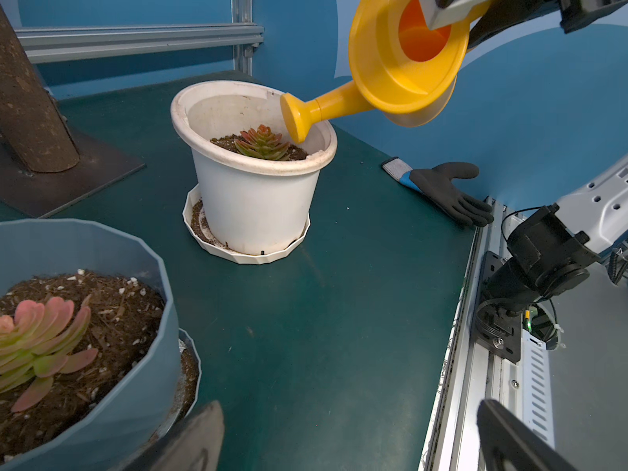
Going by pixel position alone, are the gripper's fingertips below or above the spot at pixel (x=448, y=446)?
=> above
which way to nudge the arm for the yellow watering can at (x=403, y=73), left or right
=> right
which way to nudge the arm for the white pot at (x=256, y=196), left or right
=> left
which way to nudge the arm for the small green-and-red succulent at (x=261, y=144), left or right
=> left
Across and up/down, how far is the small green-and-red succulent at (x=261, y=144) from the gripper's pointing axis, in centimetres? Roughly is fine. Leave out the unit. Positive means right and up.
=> -10, 6
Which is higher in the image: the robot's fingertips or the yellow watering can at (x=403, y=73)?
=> the yellow watering can at (x=403, y=73)
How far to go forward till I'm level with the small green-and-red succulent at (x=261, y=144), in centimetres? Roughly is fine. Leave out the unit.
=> 25
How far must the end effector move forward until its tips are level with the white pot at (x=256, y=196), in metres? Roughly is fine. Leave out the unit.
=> 0.20
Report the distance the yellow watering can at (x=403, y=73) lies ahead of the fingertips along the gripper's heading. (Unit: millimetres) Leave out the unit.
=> 188
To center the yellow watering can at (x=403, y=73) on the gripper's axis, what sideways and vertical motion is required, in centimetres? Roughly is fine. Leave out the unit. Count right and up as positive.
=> 4, 11
